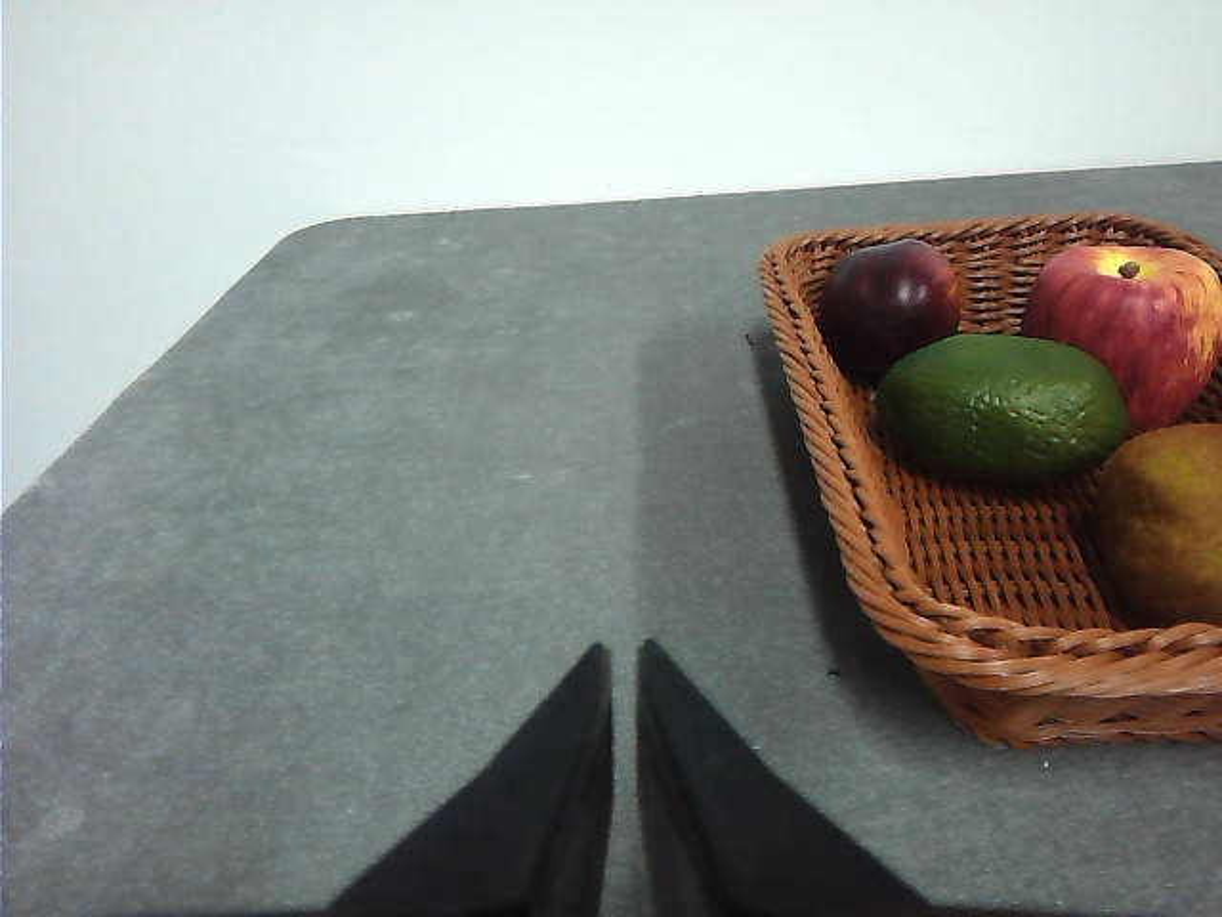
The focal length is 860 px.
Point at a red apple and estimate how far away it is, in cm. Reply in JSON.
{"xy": [1138, 306], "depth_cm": 31.4}
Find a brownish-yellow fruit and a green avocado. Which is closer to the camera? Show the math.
Brownish-yellow fruit: at (1159, 488), depth ≈ 24.8 cm
Green avocado: at (986, 409), depth ≈ 29.5 cm
Depths: 24.8 < 29.5
Closer: brownish-yellow fruit
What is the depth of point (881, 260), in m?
0.375
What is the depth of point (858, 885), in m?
0.069
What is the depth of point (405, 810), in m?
0.239
